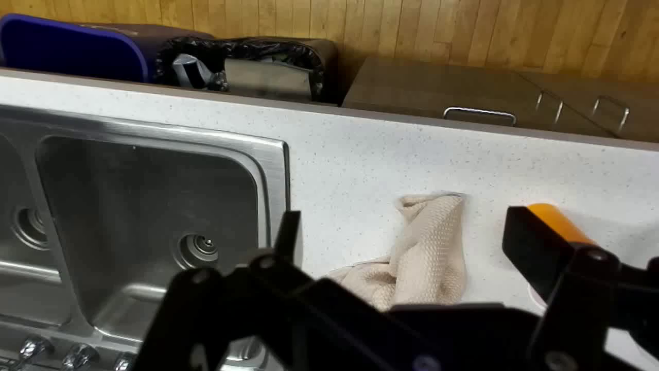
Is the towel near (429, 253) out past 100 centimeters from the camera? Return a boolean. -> false
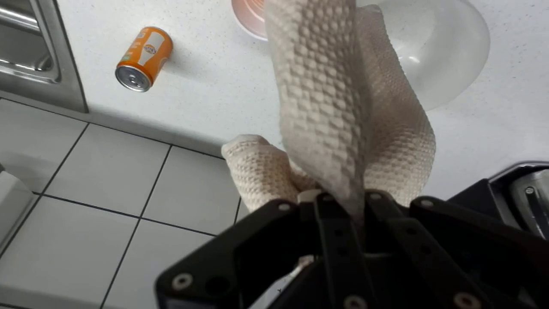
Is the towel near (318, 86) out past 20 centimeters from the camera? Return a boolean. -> false
